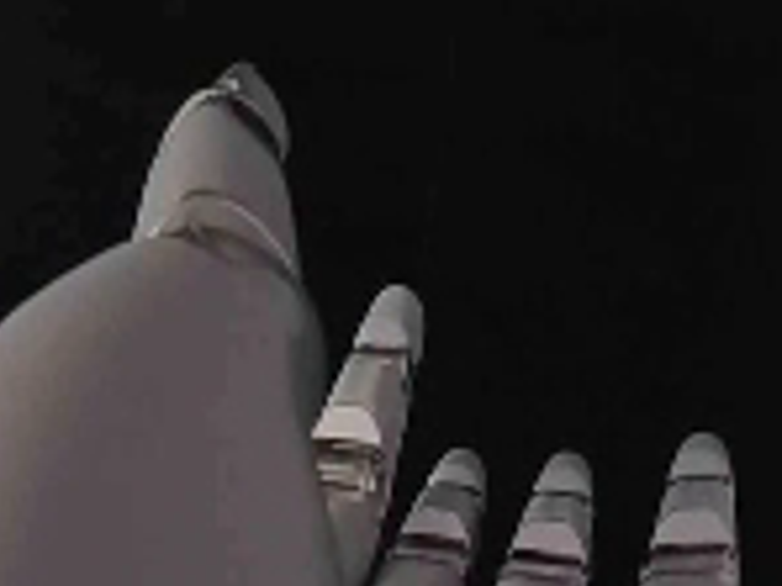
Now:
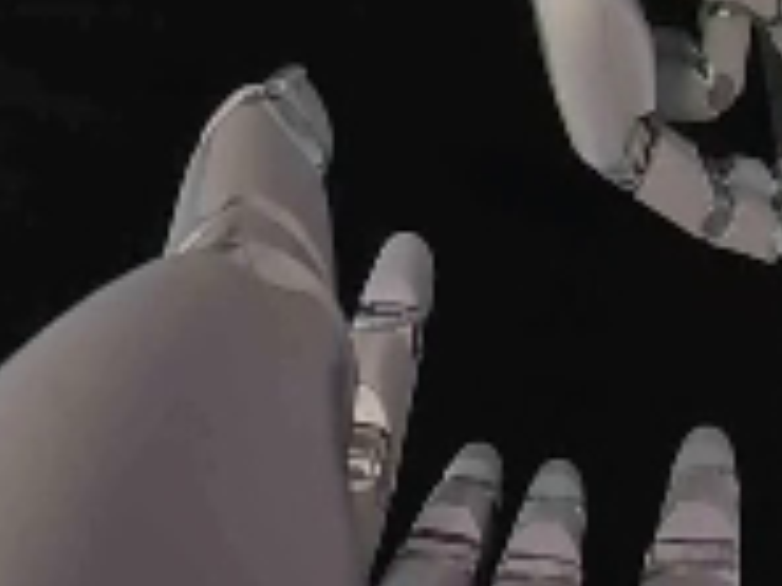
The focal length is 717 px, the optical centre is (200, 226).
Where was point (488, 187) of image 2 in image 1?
[592, 185]
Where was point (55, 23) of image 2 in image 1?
[139, 18]
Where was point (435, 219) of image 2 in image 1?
[538, 219]
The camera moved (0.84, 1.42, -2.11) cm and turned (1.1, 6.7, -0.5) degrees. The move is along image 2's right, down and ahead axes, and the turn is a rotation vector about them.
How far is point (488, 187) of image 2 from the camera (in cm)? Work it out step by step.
Match in image 1: (592, 185)
Lens distortion: too large to triangulate
Depth: about 60.8 cm
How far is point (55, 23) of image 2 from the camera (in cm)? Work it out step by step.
Match in image 1: (139, 18)
Lens distortion: too large to triangulate
Depth: about 83.0 cm
